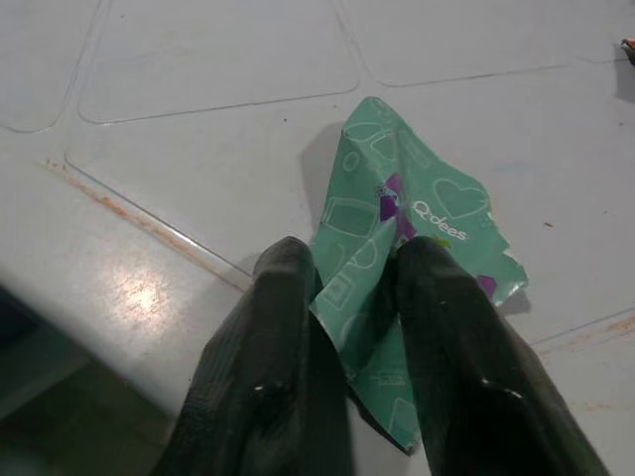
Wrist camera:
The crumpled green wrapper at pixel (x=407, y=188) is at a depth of 123 mm.
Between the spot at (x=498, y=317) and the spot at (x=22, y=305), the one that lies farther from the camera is the spot at (x=22, y=305).
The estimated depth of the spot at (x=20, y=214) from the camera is 111 mm.
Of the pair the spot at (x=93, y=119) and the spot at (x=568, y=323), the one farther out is the spot at (x=93, y=119).
